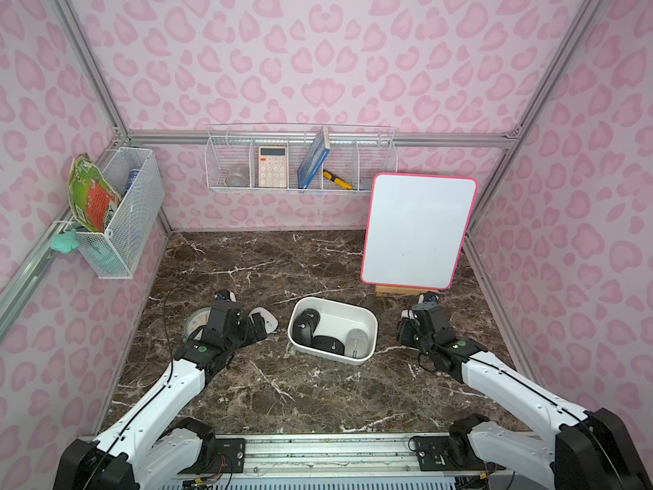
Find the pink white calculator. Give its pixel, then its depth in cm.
(272, 163), 96.6 cm
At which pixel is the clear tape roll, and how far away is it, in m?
(234, 180), 0.992 m
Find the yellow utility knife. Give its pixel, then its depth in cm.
(340, 182), 99.8 cm
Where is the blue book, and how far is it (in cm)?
(309, 168), 92.7 cm
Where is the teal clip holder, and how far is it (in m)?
(69, 243), 0.638 m
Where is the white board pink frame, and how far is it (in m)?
(416, 231), 0.927 m
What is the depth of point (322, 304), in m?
0.972
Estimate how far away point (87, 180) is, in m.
0.742
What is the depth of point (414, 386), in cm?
85.5
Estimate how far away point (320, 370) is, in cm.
88.2
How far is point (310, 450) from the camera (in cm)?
76.5
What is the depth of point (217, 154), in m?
0.994
